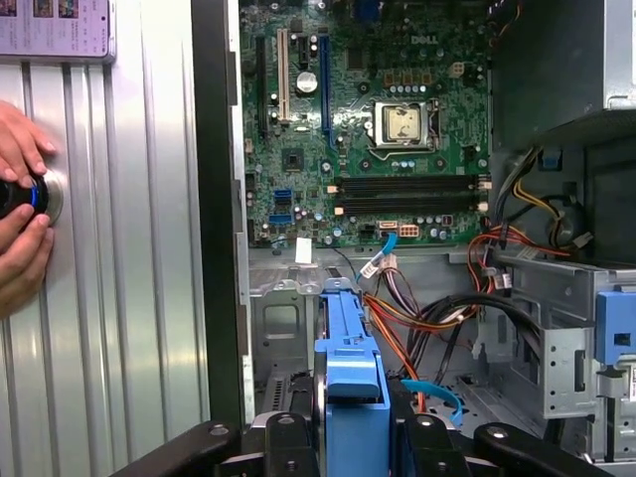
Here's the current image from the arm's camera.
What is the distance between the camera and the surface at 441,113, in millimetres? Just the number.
388
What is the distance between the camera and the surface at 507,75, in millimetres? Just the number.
371
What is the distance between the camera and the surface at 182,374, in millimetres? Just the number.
410
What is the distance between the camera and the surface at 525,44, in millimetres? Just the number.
338
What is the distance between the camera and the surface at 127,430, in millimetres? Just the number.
410
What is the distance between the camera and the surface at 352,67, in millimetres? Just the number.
381
